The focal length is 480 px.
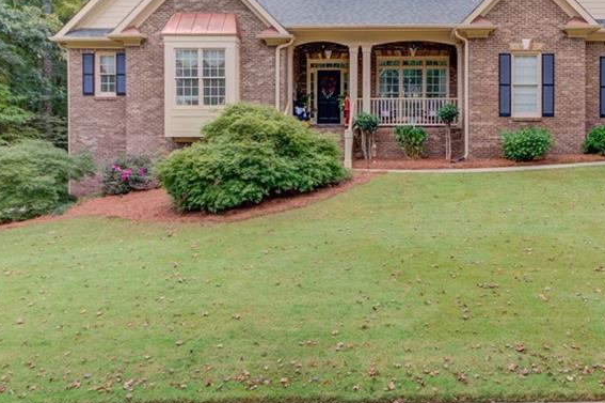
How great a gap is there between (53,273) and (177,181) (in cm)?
358

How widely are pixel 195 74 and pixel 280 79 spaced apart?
8.35 ft

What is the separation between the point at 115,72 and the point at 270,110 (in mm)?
6807

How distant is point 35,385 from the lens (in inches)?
190

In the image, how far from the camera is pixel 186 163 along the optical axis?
11.1 metres

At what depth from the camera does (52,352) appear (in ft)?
17.7

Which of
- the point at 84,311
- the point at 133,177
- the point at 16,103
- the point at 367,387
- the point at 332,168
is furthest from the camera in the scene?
the point at 16,103

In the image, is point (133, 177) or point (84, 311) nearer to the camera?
point (84, 311)

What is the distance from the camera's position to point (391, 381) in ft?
14.3

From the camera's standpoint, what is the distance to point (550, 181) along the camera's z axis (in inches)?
439

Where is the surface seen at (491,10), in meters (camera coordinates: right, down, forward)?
(5.84, -5.89, 13.79)

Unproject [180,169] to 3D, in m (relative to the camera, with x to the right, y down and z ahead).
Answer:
(-2.63, -0.77, 11.04)

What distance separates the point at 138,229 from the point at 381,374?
7169 millimetres

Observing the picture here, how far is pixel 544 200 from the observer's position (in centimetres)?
980

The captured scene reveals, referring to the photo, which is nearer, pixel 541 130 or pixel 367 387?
pixel 367 387

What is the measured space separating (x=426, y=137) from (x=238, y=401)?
1251cm

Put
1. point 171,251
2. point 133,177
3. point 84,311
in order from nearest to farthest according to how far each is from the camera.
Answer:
point 84,311, point 171,251, point 133,177

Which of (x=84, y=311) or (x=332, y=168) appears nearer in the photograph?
(x=84, y=311)

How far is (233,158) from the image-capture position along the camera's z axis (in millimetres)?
11193

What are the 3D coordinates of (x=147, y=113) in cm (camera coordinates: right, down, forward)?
(-482, -284, 1566)

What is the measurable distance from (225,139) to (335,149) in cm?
281

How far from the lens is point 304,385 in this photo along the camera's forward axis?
443 cm

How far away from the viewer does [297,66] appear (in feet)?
57.5
